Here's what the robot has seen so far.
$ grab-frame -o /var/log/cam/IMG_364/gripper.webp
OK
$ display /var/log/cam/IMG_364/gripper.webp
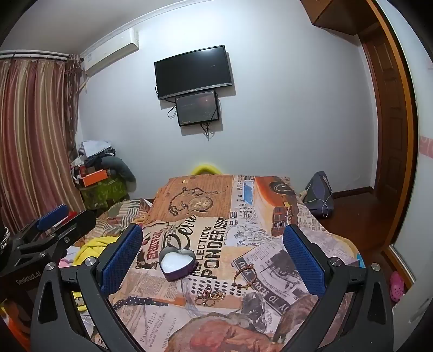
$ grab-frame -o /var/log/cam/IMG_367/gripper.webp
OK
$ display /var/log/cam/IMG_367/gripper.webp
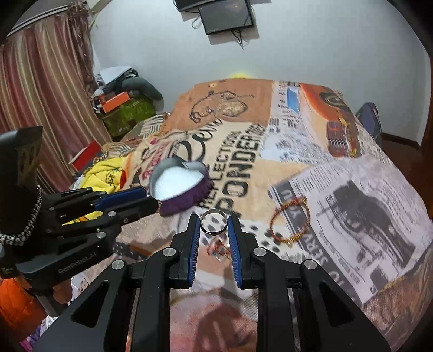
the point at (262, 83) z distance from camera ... 643 millimeters.
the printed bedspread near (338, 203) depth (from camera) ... 190 millimeters.
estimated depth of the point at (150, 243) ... 211 millimeters.
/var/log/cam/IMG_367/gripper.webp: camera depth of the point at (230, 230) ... 106 millimeters.
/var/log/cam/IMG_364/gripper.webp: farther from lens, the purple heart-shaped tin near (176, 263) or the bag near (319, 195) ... The bag.
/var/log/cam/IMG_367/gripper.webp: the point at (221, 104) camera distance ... 631 millimeters.
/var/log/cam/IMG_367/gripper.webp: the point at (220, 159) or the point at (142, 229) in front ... The point at (142, 229).
